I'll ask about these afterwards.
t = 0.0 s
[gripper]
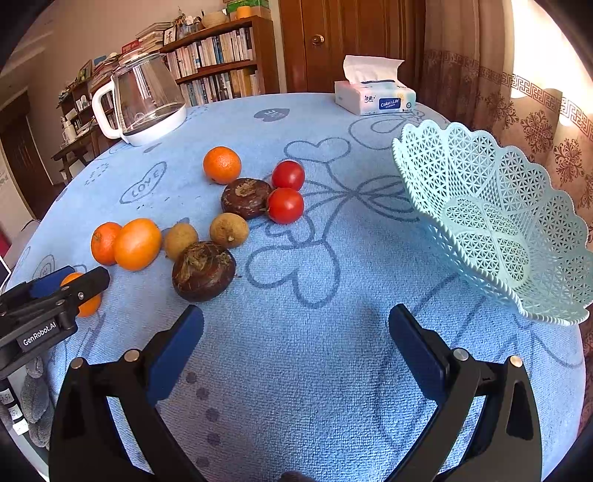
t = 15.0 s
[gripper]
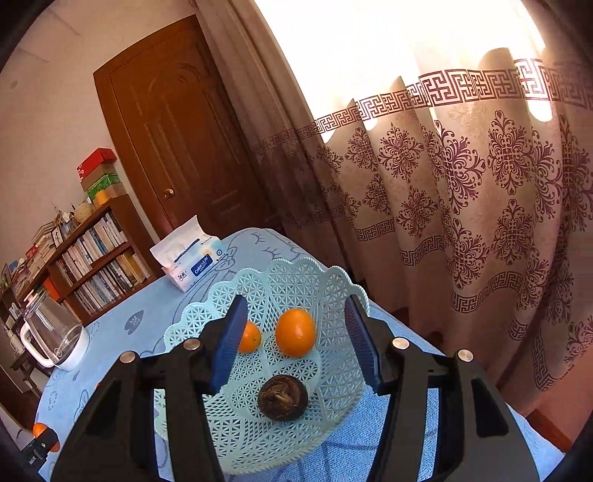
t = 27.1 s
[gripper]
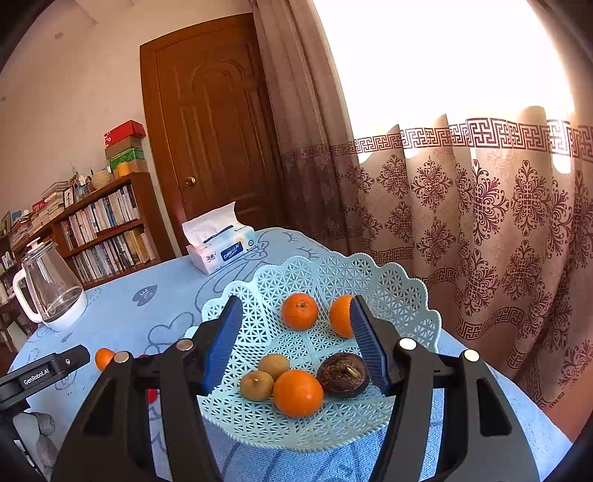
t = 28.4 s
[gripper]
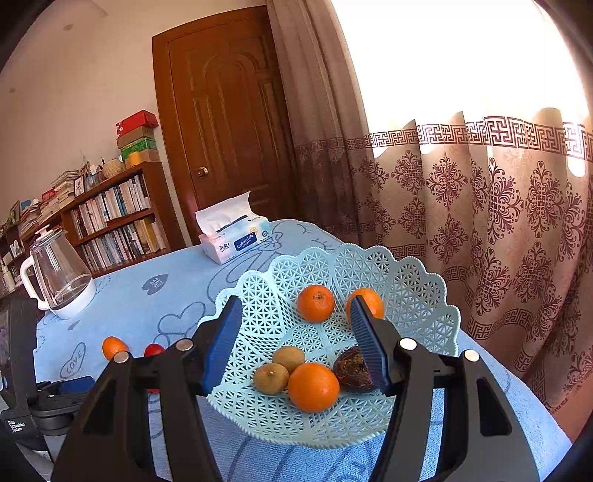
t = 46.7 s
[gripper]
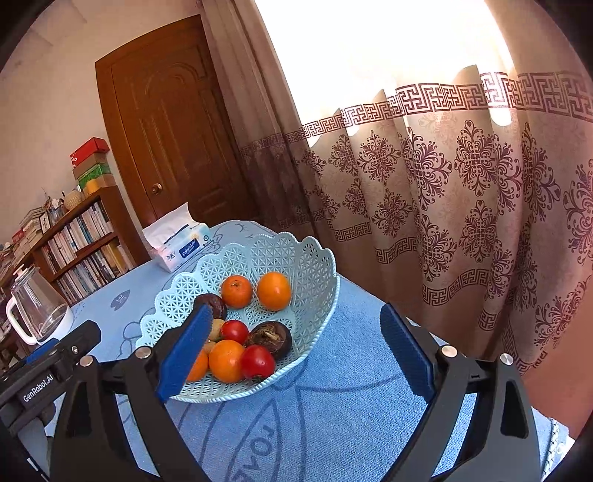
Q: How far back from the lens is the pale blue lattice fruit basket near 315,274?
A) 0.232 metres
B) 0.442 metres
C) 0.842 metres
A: A
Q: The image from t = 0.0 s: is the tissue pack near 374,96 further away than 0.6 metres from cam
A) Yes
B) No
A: B
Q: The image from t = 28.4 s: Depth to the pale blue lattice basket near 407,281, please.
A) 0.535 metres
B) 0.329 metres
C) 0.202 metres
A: C
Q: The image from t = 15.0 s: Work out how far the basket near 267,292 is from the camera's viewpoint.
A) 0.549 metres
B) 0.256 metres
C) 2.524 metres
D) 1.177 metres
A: B
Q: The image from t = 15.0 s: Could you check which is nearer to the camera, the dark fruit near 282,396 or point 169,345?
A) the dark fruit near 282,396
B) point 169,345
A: A
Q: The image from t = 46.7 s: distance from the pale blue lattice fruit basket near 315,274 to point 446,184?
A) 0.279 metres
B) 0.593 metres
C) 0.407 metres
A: A
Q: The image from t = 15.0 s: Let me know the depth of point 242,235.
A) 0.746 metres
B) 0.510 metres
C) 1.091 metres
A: B
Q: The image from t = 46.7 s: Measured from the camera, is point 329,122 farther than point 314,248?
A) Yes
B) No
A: A
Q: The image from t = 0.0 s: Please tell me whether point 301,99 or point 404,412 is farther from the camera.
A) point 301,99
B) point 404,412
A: A
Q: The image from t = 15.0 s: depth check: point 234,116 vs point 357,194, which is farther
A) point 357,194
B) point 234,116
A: B
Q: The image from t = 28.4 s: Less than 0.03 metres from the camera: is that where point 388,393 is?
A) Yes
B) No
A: B
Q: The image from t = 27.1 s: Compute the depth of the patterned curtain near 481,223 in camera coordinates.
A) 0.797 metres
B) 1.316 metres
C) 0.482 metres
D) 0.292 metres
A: D
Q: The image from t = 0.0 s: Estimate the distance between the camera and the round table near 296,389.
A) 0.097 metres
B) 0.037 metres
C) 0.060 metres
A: A
